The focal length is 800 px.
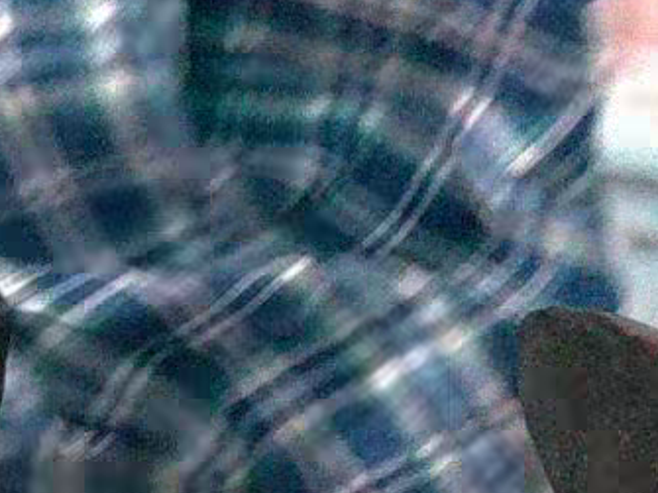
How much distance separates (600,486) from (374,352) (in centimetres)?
5.1

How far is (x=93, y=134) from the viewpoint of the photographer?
112 millimetres

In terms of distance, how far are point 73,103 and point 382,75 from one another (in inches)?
2.53

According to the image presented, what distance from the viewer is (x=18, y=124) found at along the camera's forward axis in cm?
11.0

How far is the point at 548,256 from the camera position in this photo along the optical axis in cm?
14.0

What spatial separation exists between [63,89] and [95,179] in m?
0.014

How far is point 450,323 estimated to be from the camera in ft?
0.440

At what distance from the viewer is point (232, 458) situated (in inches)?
4.81

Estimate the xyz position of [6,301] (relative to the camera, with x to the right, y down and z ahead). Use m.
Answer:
(-0.045, 0.008, 0.106)

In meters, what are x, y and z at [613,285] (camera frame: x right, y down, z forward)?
(0.051, 0.007, 0.152)

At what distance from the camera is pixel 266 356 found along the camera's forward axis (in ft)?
0.417

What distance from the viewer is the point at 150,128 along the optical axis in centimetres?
11.3

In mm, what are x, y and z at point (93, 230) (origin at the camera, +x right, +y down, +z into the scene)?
(-37, -2, 121)

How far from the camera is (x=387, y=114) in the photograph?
6.12 inches

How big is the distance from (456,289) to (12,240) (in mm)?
72

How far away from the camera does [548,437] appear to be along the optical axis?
0.101 meters
